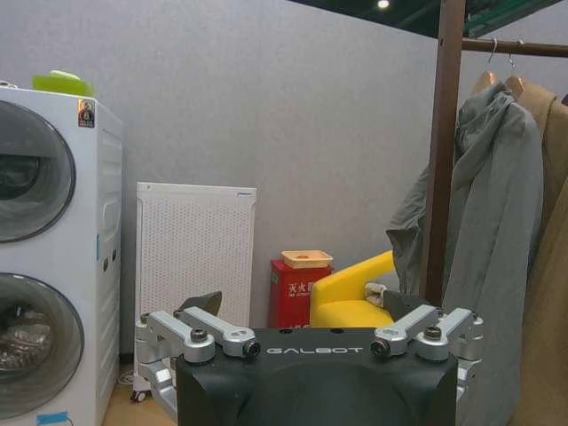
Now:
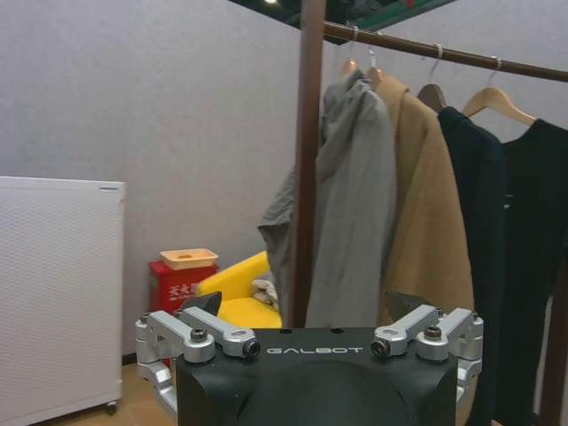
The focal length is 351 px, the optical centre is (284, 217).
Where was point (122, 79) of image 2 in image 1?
[253, 97]
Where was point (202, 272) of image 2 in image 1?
[318, 273]
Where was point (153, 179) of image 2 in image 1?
[276, 185]
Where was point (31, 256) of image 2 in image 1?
[185, 249]
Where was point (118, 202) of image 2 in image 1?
[251, 206]
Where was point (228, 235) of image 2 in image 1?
[342, 239]
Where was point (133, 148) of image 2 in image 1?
[261, 158]
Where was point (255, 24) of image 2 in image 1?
[372, 34]
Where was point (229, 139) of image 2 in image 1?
[345, 147]
